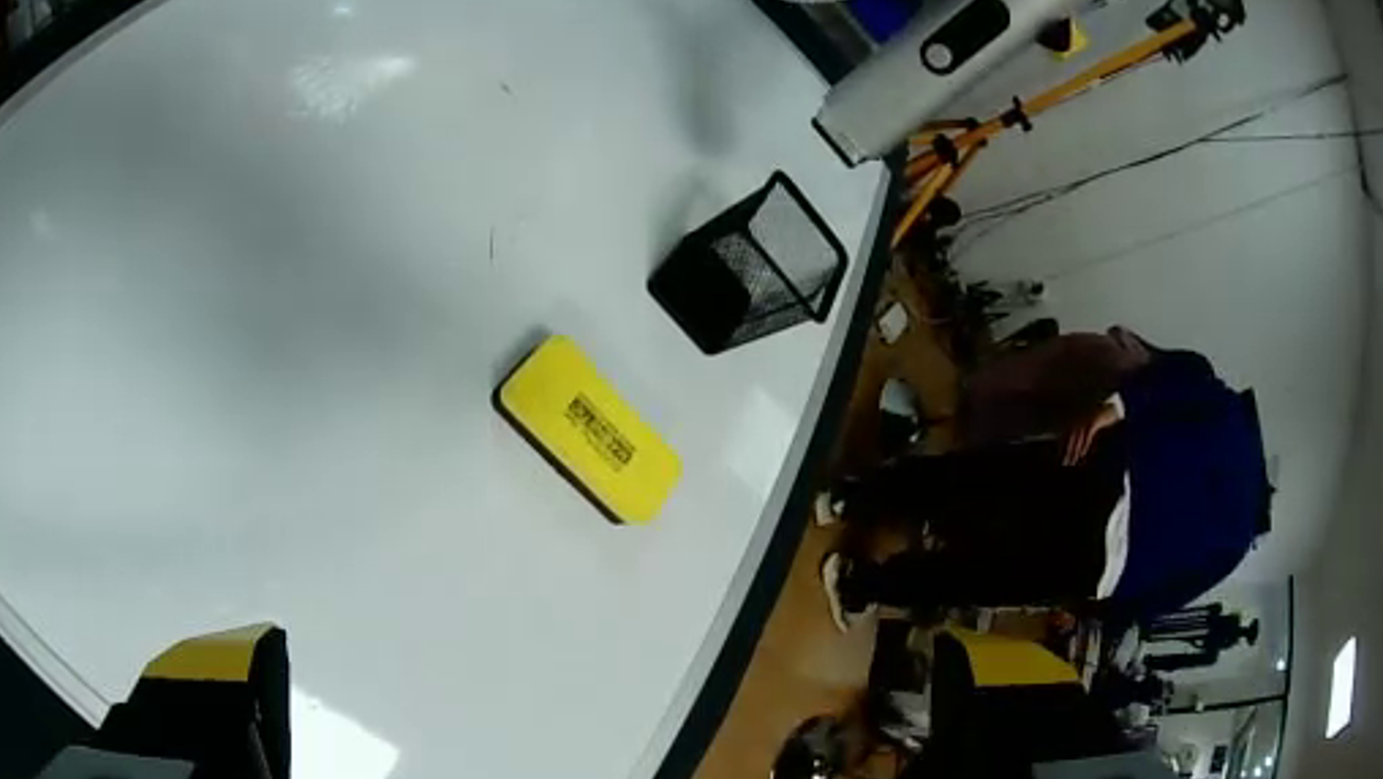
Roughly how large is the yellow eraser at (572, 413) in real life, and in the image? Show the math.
True span ≈ 11.0 cm
Edges: (522, 362), (662, 503)
Span in the image = √((662 − 522)² + (503 − 362)²) = 199 px
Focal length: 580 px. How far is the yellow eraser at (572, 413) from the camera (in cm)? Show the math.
Distance from the camera = focal length × true span ÷ span in the image = 580 × 11.0 ÷ 199 = 32.1 cm
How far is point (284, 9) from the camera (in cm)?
27.7
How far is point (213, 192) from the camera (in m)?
0.241
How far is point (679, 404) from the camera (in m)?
0.376
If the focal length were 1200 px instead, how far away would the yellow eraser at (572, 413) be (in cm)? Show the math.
Distance from the camera = focal length × true span ÷ span in the image = 1200 × 11.0 ÷ 199 = 66.3 cm
